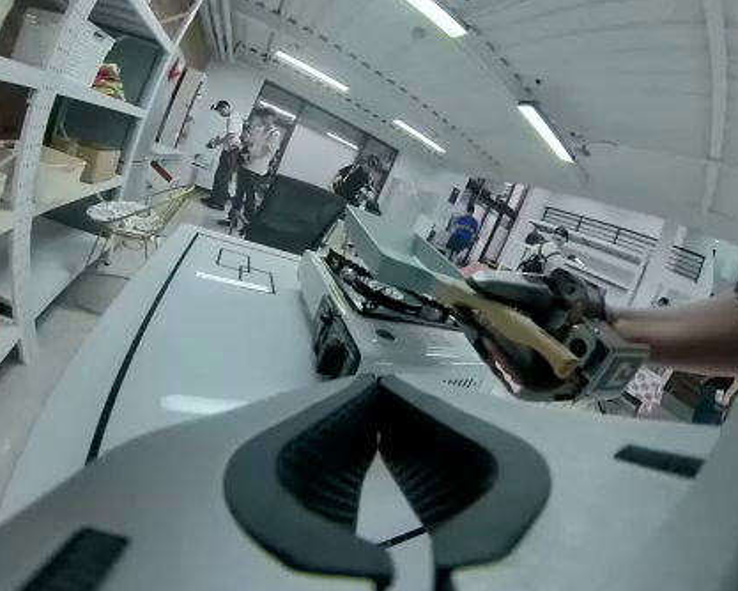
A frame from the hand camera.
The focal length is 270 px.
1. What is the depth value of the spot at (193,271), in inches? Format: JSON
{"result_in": 16.0}
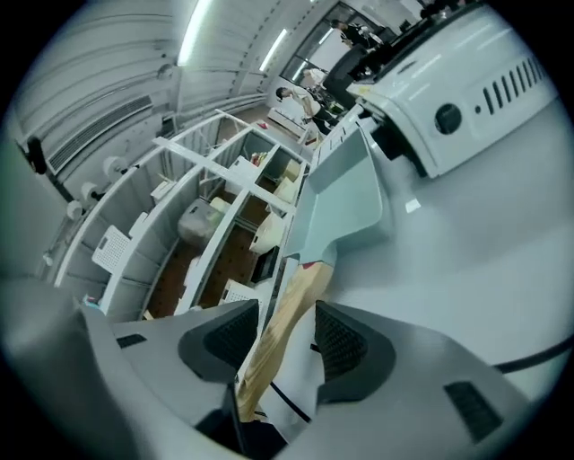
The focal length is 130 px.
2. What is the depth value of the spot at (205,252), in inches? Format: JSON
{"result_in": 27.9}
